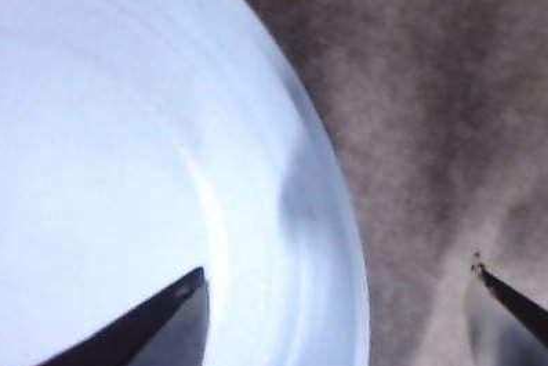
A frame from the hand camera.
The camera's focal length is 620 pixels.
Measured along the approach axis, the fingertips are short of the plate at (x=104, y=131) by 4 cm.
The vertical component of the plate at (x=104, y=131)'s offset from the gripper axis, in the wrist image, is 2 cm up.
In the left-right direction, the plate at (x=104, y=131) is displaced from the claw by 6 cm left.
